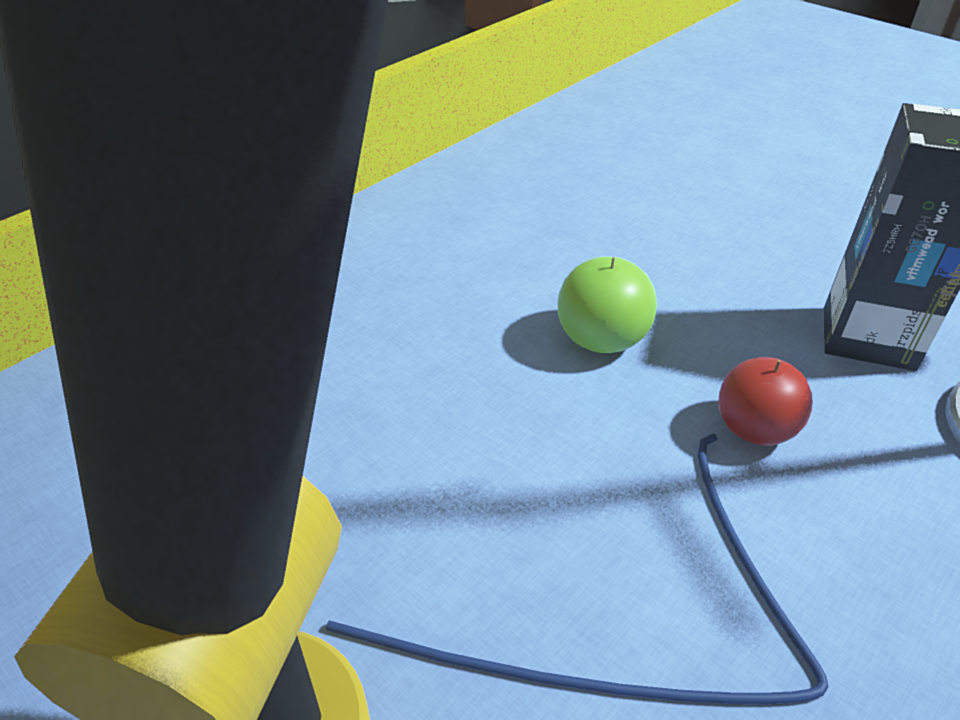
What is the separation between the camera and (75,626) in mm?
260

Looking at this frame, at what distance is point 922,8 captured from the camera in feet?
8.756

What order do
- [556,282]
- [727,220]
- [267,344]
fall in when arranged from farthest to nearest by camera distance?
[727,220] > [556,282] > [267,344]

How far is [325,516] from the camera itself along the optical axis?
326 millimetres

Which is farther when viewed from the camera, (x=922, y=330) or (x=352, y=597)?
(x=922, y=330)

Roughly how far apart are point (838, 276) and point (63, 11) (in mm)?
665

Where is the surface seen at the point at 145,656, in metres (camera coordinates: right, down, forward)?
(-0.108, 0.096, 0.256)

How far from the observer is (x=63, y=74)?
0.401 feet

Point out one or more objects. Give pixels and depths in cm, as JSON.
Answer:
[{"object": "box", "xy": [902, 247], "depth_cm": 57.9}]

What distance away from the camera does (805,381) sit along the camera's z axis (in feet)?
1.845

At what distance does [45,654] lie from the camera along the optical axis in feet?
0.873

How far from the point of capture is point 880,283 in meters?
0.603

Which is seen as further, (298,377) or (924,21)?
(924,21)

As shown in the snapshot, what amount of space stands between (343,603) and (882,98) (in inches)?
36.98

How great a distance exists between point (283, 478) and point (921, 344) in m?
0.575

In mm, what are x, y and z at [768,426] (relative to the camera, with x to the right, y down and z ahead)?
(201, 46, 552)

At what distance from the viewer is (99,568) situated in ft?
0.838

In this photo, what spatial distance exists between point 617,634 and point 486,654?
0.080 metres
